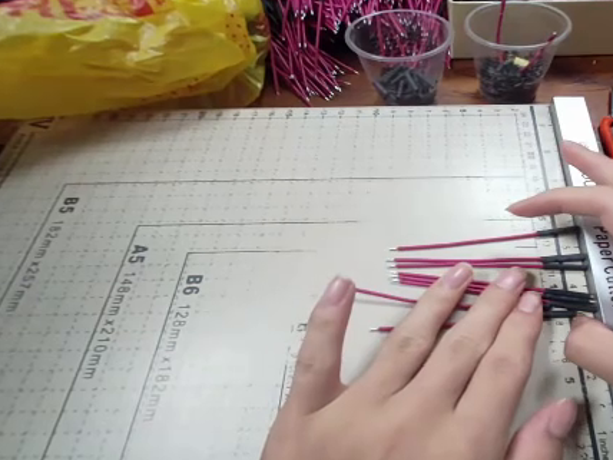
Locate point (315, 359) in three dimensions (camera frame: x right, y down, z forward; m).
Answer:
(0.003, 0.057, 0.150)

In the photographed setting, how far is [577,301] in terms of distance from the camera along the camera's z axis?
160 millimetres

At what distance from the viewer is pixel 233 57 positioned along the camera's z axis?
28.8 cm

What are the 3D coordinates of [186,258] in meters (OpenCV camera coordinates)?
(-0.051, 0.018, 0.233)

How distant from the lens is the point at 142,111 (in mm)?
310

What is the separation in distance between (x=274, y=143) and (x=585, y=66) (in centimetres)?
24.8

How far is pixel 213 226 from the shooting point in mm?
241

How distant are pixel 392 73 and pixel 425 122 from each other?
3.49 inches

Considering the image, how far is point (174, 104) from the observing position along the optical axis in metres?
0.341

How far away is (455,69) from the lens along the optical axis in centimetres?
33.8

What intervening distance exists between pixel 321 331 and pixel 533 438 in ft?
0.274

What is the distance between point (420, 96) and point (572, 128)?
117mm

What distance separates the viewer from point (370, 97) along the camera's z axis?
1.110 feet

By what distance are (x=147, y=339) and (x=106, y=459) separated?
0.058 metres

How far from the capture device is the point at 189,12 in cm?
25.3

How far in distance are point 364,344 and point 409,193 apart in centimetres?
9.9

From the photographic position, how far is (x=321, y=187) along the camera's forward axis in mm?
238

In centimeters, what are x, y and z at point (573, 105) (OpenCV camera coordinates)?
(14.1, -9.1, 21.8)
